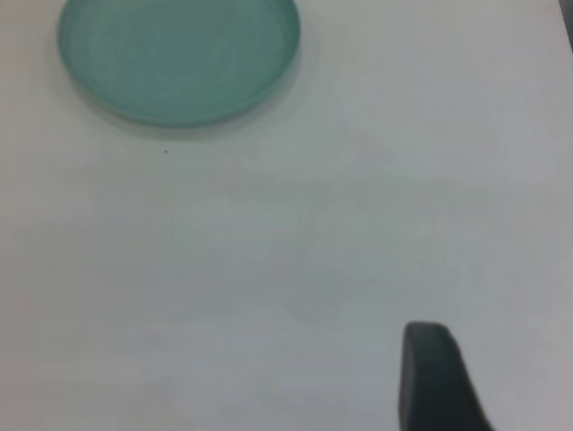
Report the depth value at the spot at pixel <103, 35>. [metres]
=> 0.573 m.
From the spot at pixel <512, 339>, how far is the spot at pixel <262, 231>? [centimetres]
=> 18.7 cm.
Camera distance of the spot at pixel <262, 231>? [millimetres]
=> 489 mm.
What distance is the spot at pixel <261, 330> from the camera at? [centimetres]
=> 45.1 cm.
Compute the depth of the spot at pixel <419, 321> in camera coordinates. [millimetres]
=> 460 mm.
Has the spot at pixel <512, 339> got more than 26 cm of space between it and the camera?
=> Yep.
